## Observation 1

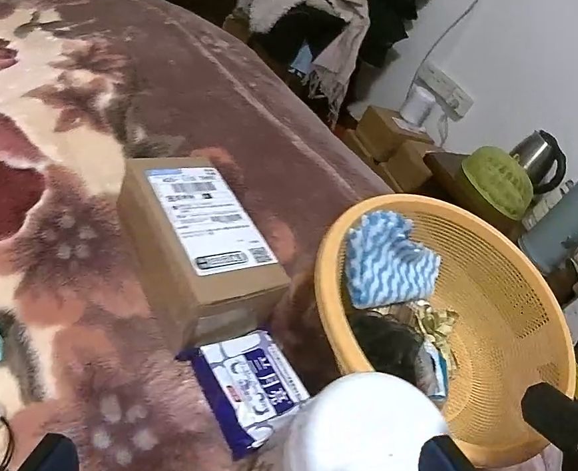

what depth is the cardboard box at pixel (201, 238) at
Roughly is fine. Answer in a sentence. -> The camera is 0.3 m from the cardboard box at pixel (201, 238).
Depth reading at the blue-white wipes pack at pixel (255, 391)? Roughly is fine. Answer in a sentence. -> I'd say 0.3 m.
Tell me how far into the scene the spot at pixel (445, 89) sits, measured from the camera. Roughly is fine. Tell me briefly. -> Approximately 1.5 m.
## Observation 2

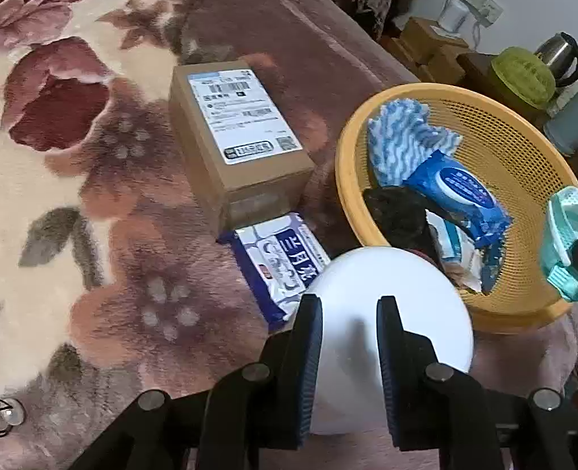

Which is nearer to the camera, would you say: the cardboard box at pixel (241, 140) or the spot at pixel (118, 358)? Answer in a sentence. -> The spot at pixel (118, 358) is closest.
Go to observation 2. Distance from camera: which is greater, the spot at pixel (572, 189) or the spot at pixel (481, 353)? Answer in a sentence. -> The spot at pixel (481, 353) is farther.
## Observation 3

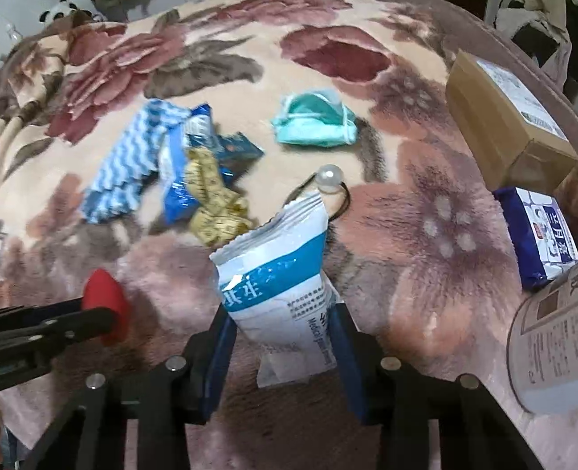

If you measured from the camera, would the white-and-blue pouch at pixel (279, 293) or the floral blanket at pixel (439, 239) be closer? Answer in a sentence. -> I'd say the white-and-blue pouch.
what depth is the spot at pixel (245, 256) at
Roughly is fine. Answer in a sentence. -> That's 0.1 m.
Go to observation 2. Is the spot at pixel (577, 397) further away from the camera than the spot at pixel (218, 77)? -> yes
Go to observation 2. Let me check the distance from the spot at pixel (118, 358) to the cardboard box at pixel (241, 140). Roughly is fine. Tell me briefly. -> Estimated: 0.2 m.
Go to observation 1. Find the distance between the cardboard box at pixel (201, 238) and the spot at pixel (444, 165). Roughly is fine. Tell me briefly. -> Straight line: 0.9 m.
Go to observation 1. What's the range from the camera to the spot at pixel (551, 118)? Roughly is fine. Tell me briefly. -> Looks like 1.2 m.
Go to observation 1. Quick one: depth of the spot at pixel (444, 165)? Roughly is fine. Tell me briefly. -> Looks like 1.1 m.
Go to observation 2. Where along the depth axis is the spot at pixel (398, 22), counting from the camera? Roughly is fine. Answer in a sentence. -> I'd estimate 1.5 m.
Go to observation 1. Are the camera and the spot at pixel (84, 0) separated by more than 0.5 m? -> yes
